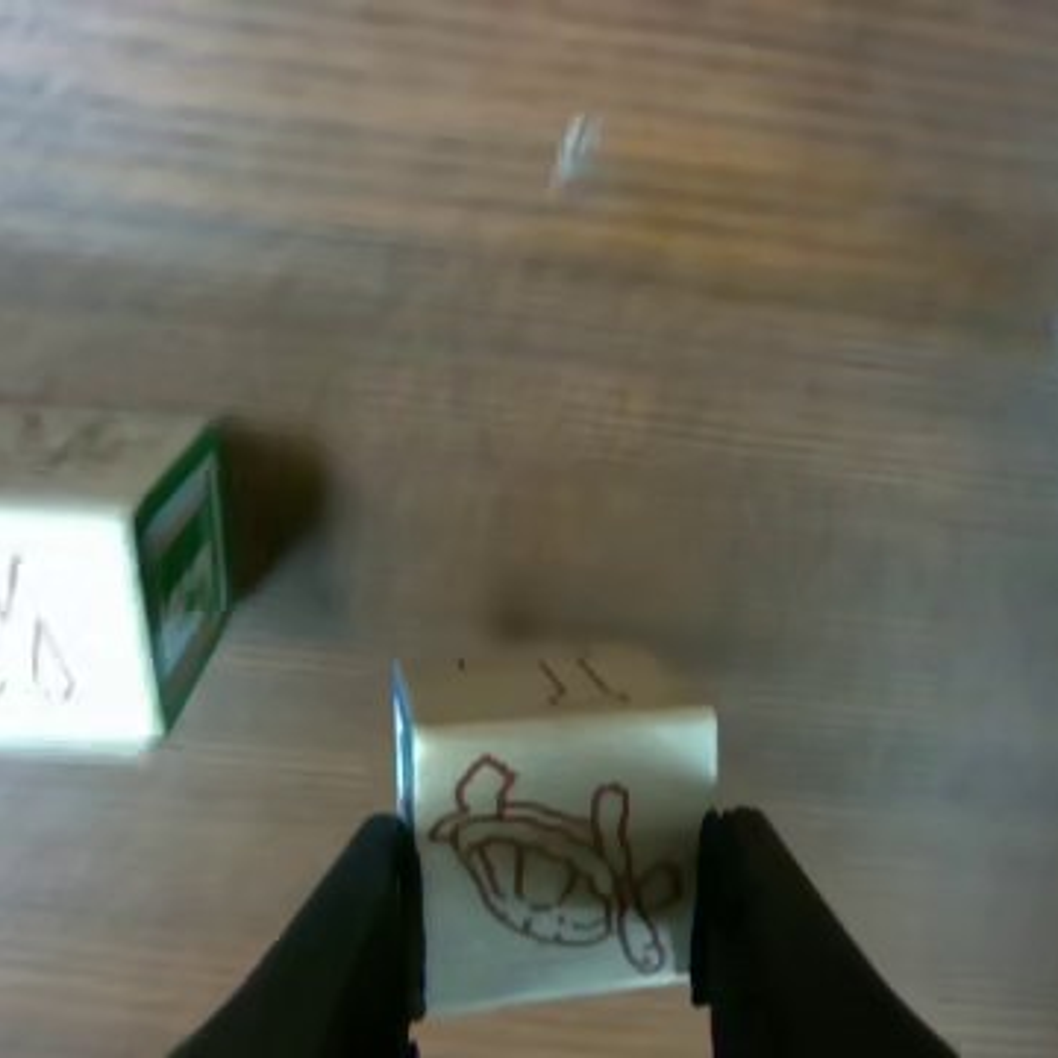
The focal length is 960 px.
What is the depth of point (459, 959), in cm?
9.5
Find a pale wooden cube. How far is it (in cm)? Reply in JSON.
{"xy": [27, 530], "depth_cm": 9.5}
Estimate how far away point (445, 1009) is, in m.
0.096
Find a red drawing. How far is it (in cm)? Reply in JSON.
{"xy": [545, 856], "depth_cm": 9.4}
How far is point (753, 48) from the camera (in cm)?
10.3
